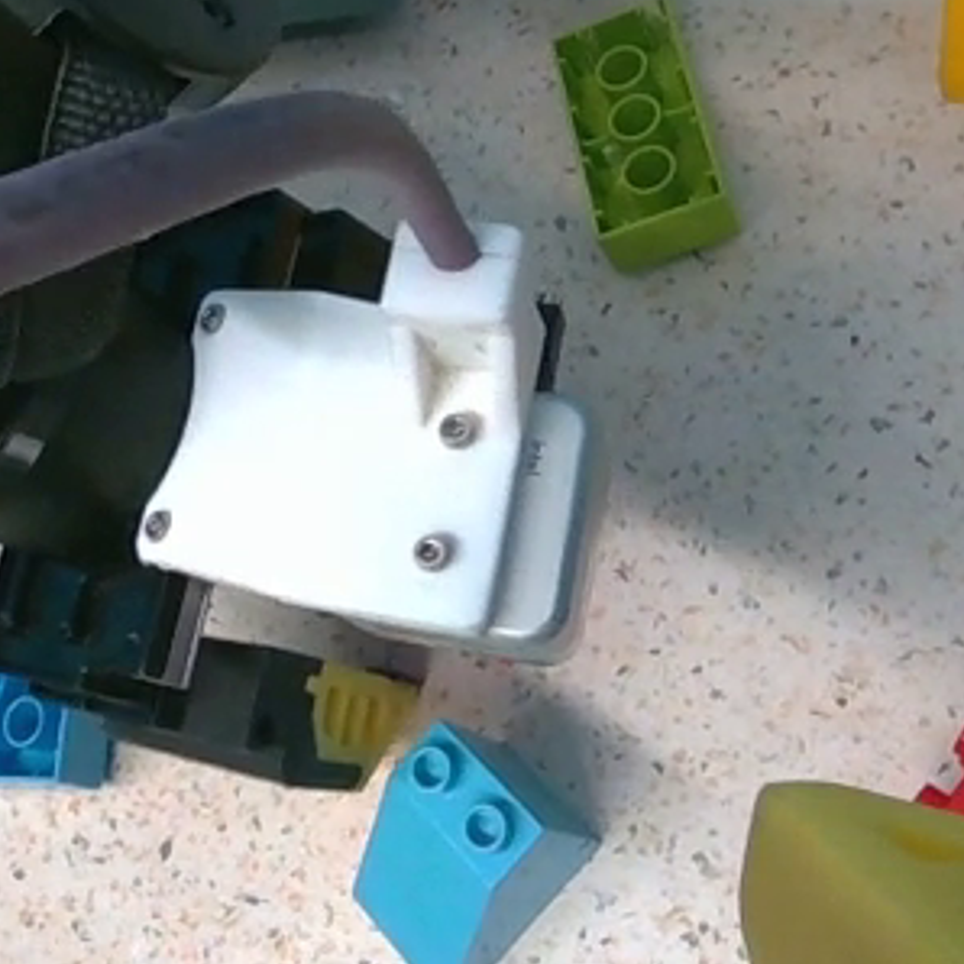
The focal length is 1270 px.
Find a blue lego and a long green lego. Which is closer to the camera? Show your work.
Blue lego: pixel (477, 845), depth: about 24.4 cm
Long green lego: pixel (642, 127), depth: about 31.9 cm
Depths: 24.4 < 31.9
Answer: blue lego
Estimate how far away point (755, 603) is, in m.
0.276
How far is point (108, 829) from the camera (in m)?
0.333
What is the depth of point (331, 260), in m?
0.253
